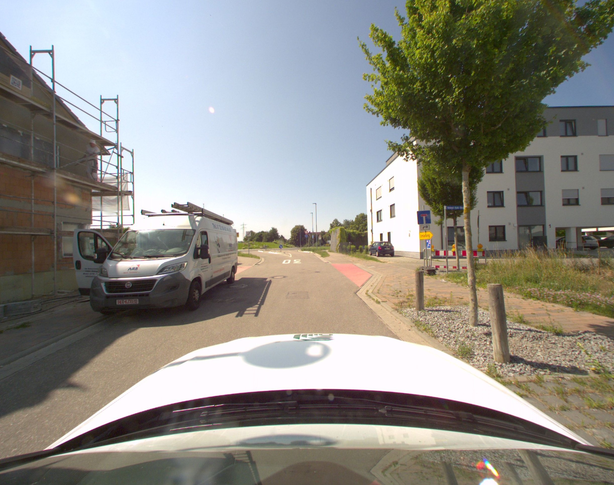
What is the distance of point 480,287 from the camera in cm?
720

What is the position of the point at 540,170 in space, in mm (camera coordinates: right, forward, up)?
(19624, 20205, 6013)

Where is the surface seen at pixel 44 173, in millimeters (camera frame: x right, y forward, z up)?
(-8687, 8138, 2252)

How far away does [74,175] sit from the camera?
29.2 ft

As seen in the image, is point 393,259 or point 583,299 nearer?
point 583,299

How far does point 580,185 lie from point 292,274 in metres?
25.7

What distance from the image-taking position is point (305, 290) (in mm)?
7803

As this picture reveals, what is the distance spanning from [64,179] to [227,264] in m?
6.76

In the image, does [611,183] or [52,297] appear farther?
[611,183]

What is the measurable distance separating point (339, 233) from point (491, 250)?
766 inches

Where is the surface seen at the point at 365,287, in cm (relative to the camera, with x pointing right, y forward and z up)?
(202, 842, -153)

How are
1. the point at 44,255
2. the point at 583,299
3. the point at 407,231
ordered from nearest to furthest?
the point at 583,299, the point at 44,255, the point at 407,231

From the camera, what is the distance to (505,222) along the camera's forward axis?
65.4ft

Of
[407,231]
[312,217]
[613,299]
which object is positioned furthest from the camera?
[312,217]

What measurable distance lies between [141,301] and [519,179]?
26682mm

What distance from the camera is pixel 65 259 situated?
9509 mm

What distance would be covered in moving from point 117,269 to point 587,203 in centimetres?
3141

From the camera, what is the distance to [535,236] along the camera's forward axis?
18218 millimetres

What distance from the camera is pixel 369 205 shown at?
114 ft

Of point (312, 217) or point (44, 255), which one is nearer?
point (44, 255)

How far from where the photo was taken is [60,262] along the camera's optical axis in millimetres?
8258

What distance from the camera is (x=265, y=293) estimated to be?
7.35 m

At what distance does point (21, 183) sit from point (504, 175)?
28618mm
